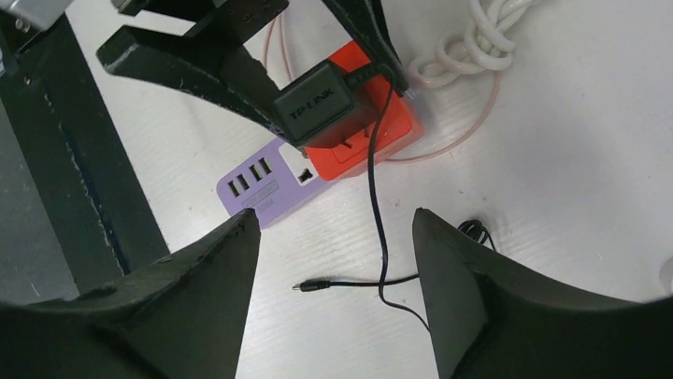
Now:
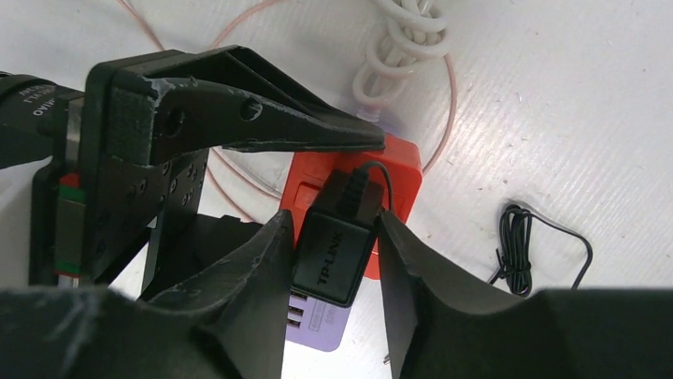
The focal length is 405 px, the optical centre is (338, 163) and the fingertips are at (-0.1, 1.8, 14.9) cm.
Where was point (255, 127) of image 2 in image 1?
out of view
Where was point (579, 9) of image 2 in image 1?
[626, 99]
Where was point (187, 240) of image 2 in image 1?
[225, 48]
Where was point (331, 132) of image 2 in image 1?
[378, 43]
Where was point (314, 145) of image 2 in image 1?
[361, 40]
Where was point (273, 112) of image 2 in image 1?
out of view
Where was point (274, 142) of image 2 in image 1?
[339, 8]
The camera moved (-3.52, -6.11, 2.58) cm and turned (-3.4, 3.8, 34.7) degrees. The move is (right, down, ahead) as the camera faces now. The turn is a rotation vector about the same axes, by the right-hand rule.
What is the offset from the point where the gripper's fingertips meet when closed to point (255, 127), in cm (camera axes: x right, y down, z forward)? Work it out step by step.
Match in image 1: out of view, so can't triangulate
Estimated depth ≈ 13.8 cm
Right of the camera = (x - centre x) * depth / focal length = (255 - 338) * 13.8 / 405 = -2.8 cm
Down from the camera = (y - centre y) * depth / focal length = (127 - 163) * 13.8 / 405 = -1.2 cm
From the fingertips = (right, down, depth) - fingertips = (-2.8, -1.2, 13.8) - (-0.1, 1.8, 14.9) = (-2.7, -3.0, -1.1) cm
Between the fingers? no
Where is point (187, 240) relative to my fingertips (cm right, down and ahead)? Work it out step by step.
Match in image 1: (225, 48)
Lens distortion: small
Corrected for the turn = (225, 48) rotated by (3.4, -3.8, -34.7) degrees = (140, 117)
Parallax in y = 117 - 240 = -123 px
Pixels from centre = 117 - 163 = -46 px
Depth = (focal length * move down - pixels from centre * move ahead) / parallax = (405 * (-6.11) - (-46) * 2.58) / (-123) = (-2474.55 - (-118.68)) / (-123) = -2355.87 / (-123) = 19.2 cm
Right of the camera = (x - centre x) * depth / focal length = (187 - 338) * 19.2 / 405 = -7.2 cm
Down from the camera = (y - centre y) * depth / focal length = (240 - 163) * 19.2 / 405 = 3.7 cm
From the fingertips = (right, down, depth) - fingertips = (-7.2, 3.7, 19.2) - (-0.1, 1.8, 14.9) = (-7.1, 1.9, 4.3) cm
Between the fingers? no
